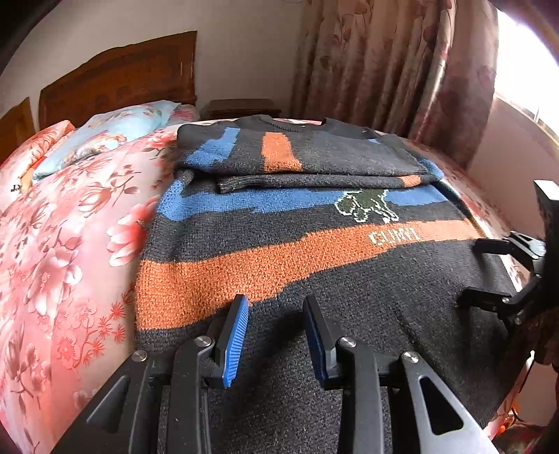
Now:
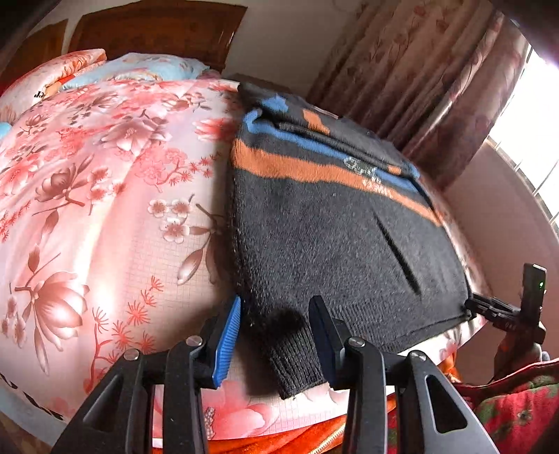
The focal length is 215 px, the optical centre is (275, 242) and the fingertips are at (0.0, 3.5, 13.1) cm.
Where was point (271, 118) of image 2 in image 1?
[210, 176]
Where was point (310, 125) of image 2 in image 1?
[269, 166]
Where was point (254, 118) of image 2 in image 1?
[179, 190]
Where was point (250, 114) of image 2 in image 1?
[172, 186]
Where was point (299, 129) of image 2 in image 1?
[252, 180]
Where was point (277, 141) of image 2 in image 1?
[215, 224]
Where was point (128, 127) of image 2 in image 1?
[45, 268]
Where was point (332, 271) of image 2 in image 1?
out of view
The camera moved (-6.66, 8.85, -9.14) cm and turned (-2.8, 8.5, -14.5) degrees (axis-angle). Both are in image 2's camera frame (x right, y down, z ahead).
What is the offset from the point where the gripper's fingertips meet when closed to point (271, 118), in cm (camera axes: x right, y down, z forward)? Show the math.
Match in image 1: (210, 176)
Lens distortion: noticeable, but triangulation still works here
Without the rotation = (210, 176) rotated by (2.8, -8.5, 14.5) degrees = (194, 141)
Shift in x = 194 - 271 = -77 px
Pixels from centre = 194 - 275 = -81 px
Depth = (focal length · move right - pixels from centre · move ahead) / shift = (215 · (-6.66) - (-81) · (-9.14)) / (-77) = (-1431.9 - 740.34) / (-77) = -2172.24 / (-77) = 28.2 cm
Right of the camera ≈ -0.5 cm
Down from the camera ≈ -18.5 cm
From the fingertips = (right, down, depth) - fingertips = (-0.5, -18.5, 28.2) - (0.0, 3.5, 13.1) = (-0.5, -22.0, 15.1) cm
If I closed now, would that point be between the fingertips? no
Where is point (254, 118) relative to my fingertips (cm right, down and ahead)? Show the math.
Match in image 1: (179, 190)
Lens distortion: noticeable, but triangulation still works here
Without the rotation = (179, 190) rotated by (2.8, -8.5, 14.5) degrees = (156, 145)
Shift in x = 156 - 254 = -98 px
Pixels from centre = 156 - 275 = -119 px
Depth = (focal length · move right - pixels from centre · move ahead) / shift = (215 · (-6.66) - (-119) · (-9.14)) / (-98) = (-1431.9 - 1087.66) / (-98) = -2519.56 / (-98) = 25.7 cm
Right of the camera ≈ -2.8 cm
Down from the camera ≈ -16.9 cm
From the fingertips = (right, down, depth) - fingertips = (-2.8, -16.9, 25.7) - (0.0, 3.5, 13.1) = (-2.8, -20.4, 12.6) cm
If I closed now, would that point be between the fingertips? no
